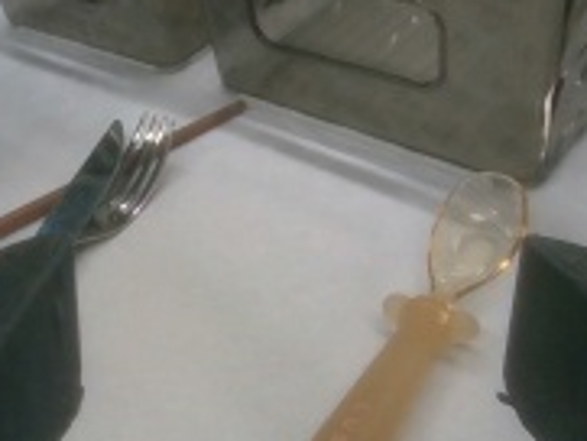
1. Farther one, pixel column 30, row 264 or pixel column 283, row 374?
Pixel column 283, row 374.
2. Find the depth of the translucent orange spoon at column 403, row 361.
Roughly 19.0 cm.
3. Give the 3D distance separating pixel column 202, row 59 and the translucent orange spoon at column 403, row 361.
Roughly 20.4 cm.
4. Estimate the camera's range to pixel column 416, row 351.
Roughly 19.3 cm.
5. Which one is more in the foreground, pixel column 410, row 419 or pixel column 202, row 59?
Pixel column 410, row 419.
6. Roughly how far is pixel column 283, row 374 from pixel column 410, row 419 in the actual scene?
Roughly 3.8 cm.
